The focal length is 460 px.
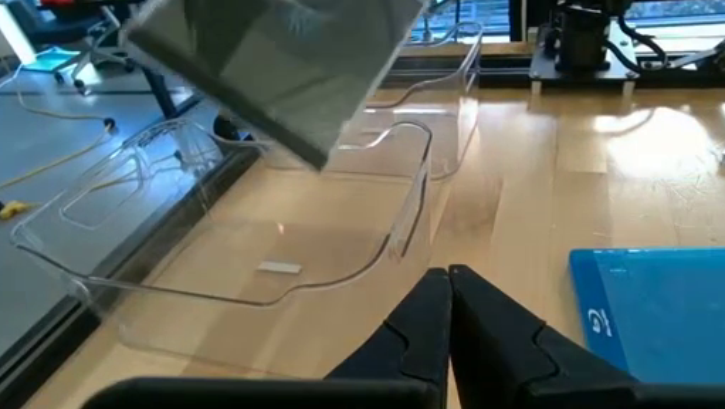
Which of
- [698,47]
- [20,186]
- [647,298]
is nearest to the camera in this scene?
[647,298]

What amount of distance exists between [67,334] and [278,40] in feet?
0.89

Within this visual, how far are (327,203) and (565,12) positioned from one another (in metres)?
0.36

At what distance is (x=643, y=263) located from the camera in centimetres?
31.5

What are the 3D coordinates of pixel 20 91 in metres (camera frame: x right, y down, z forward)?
(-2.547, -0.841, 3.591)

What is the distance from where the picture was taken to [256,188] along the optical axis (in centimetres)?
50.1

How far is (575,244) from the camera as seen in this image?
35.1 centimetres

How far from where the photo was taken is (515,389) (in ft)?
0.19

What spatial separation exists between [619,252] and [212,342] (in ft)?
1.00

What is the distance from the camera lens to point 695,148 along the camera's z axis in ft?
1.38

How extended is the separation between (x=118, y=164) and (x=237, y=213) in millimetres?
117

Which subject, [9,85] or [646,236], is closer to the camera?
[646,236]

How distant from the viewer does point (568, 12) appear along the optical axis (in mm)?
524

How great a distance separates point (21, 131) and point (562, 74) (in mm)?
3352

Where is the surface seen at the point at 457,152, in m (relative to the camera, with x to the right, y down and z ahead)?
(0.097, -0.052, 0.462)

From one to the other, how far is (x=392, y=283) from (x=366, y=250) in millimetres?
48

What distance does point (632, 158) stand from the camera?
1.397ft

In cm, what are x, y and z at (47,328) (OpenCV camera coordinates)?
(-23.4, 9.3, 35.5)

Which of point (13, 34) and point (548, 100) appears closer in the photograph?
point (548, 100)

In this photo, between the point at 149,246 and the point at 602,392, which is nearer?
the point at 602,392

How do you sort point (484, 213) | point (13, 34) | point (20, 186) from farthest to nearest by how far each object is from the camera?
point (13, 34), point (20, 186), point (484, 213)

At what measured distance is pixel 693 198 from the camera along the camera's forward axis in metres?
0.37

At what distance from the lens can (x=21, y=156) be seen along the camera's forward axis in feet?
8.70
